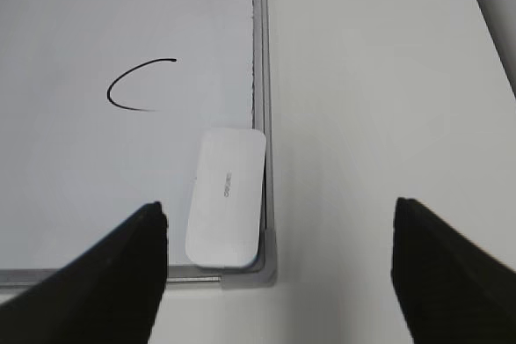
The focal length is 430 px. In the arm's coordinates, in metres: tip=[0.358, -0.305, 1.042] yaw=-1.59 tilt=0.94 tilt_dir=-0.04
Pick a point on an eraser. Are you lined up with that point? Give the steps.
Eraser: pixel (226, 196)
Going straight down, the gripper lands at: (264, 329)
Error right in the image ~ -0.034 m
Error up in the image ~ 0.103 m
Image right, in the arm's axes = (cos(yaw), sin(yaw)) = (cos(-1.59), sin(-1.59)) = (-0.019, -1.000)
Image up, in the arm's axes = (-sin(yaw), cos(yaw)) = (1.000, -0.019)
Move = error right * image right + error up * image up = -0.034 * (-0.019, -1.000) + 0.103 * (1.000, -0.019) = (0.104, 0.032) m
Target = tip + move = (0.358, -0.305) + (0.104, 0.032) = (0.462, -0.273) m
Distance to move = sqrt(0.104**2 + 0.032**2) = 0.109 m
Lined up (within 0.02 m)? 0.109 >= 0.02, so no
